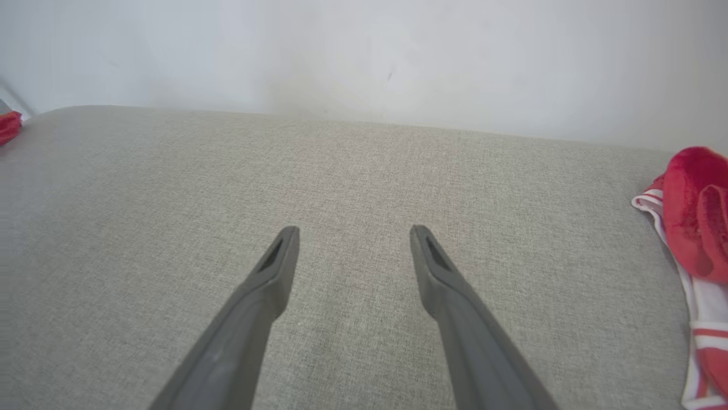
closer one (the surface at column 342, row 373, the surface at column 645, row 187): The surface at column 342, row 373.
range to the surface at column 92, row 273: 177 mm.
foreground pick, the surface at column 637, row 61 vs the surface at column 502, row 225: The surface at column 502, row 225.
the surface at column 452, row 62 ↔ the surface at column 502, row 225 distance: 269 mm.
the surface at column 468, row 246 depth: 174 mm.
lens-to-surface at column 452, row 62 distance: 354 mm.
